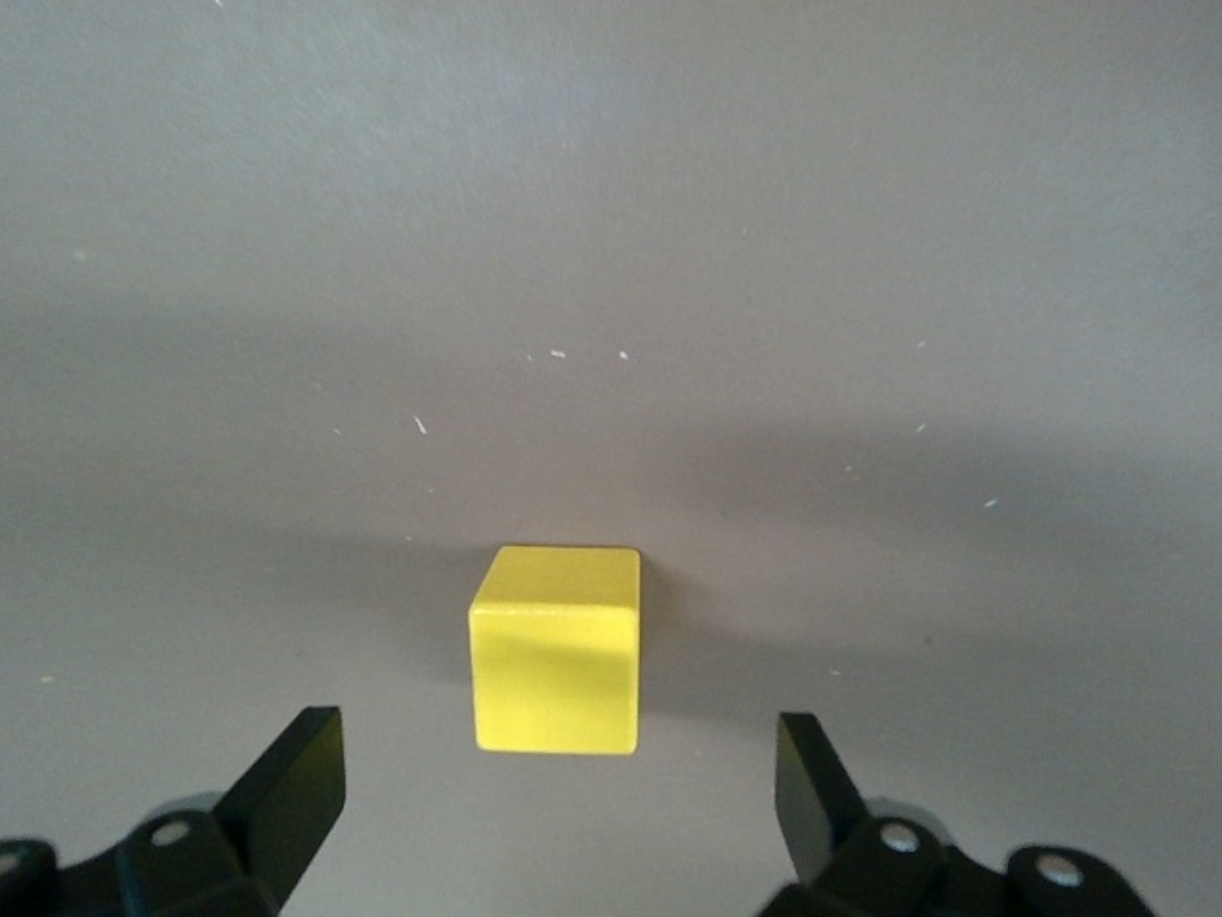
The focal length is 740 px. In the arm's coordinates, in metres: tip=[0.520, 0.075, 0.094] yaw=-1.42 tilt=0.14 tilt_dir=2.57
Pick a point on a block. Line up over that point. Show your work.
Block: pixel (554, 652)
Spot straight below the gripper: (595, 619)
Gap right in the picture ≈ -0.013 m
Gap up in the picture ≈ -0.010 m
Picture right, in the arm's axes = (cos(yaw), sin(yaw)) = (cos(-1.42), sin(-1.42)) = (0.150, -0.989)
Picture up, in the arm's axes = (-sin(yaw), cos(yaw)) = (0.989, 0.150)
Move = gap right * picture right + gap up * picture up = -0.013 * (0.150, -0.989) + (-0.010) * (0.989, 0.150) = (-0.012, 0.011) m
Target = tip + move = (0.520, 0.075) + (-0.012, 0.011) = (0.508, 0.086) m
Length of the move = sqrt((-0.012)^2 + 0.011^2) = 0.016 m
Lined up already (within 0.02 m)? 0.016 < 0.02, so yes
